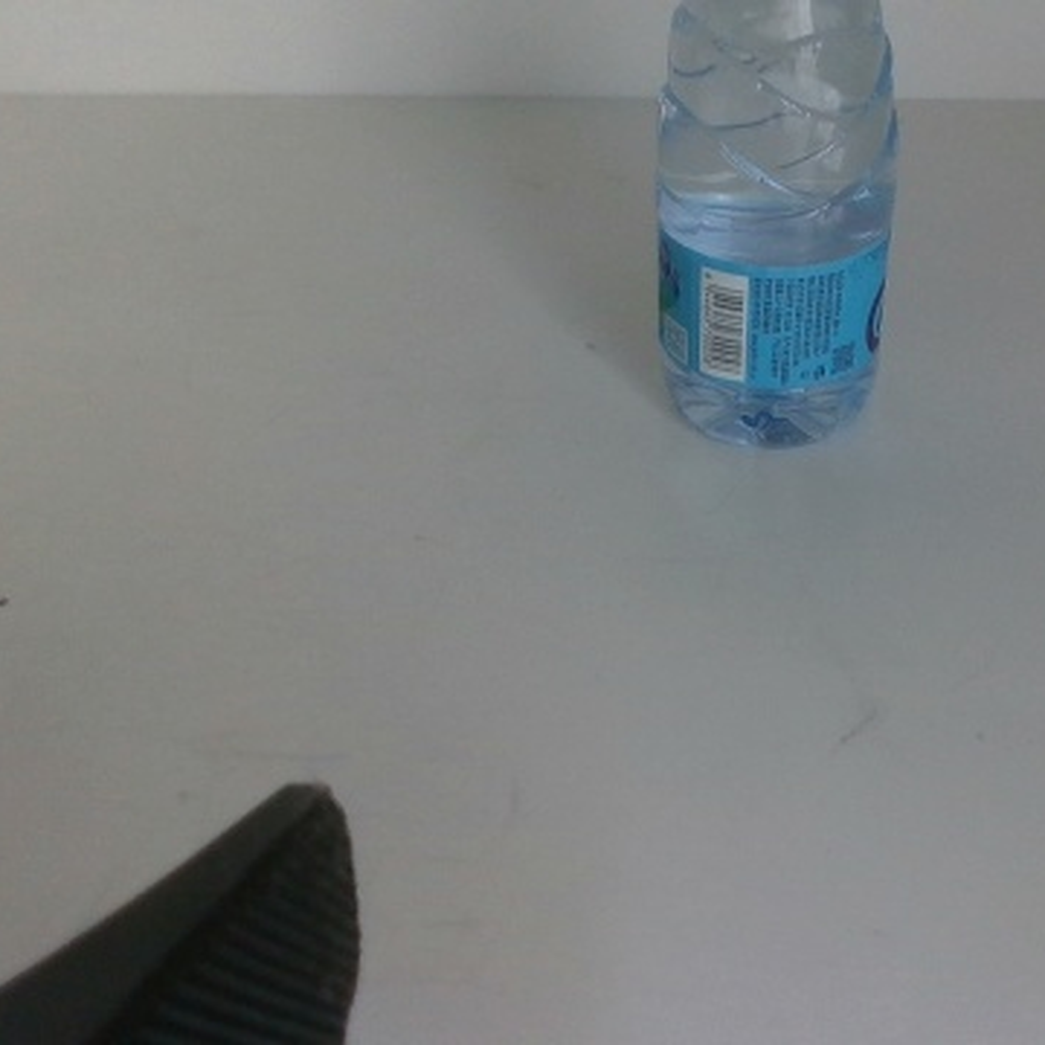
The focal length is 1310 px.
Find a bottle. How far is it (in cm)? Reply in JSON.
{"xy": [776, 140], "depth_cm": 32.4}
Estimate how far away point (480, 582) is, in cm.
32.9
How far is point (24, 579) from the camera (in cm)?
33.1
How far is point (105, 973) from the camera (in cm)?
8.3
